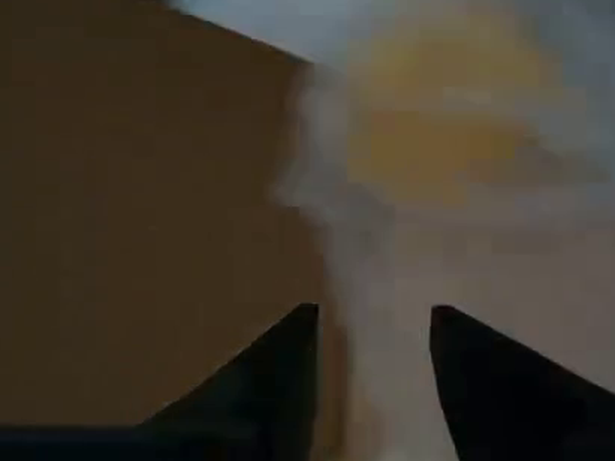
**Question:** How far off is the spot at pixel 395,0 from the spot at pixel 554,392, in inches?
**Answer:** 12.5 inches

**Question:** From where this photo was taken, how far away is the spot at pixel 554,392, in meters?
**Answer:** 0.064 meters

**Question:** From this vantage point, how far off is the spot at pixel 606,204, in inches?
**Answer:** 8.3 inches

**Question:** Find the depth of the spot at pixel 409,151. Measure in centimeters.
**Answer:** 30.2 centimeters

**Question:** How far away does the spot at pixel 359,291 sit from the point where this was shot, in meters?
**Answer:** 0.316 meters

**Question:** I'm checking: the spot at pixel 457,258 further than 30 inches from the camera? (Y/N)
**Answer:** N

